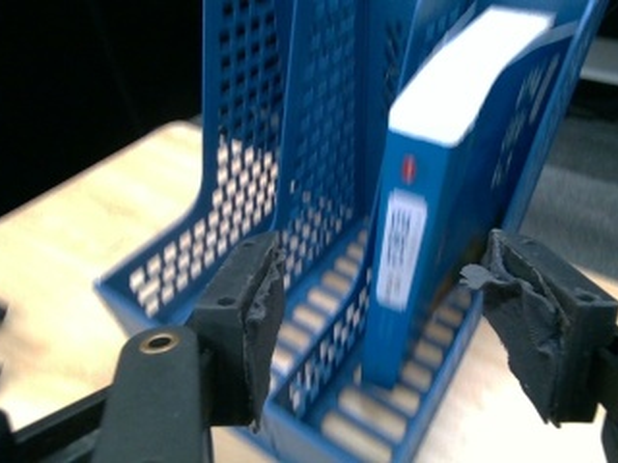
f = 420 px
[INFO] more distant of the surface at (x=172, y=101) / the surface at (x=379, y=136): surface at (x=172, y=101)
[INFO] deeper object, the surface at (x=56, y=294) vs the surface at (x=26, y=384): surface at (x=56, y=294)
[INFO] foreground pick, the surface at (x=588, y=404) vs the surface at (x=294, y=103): surface at (x=588, y=404)
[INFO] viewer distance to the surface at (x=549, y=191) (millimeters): 1494
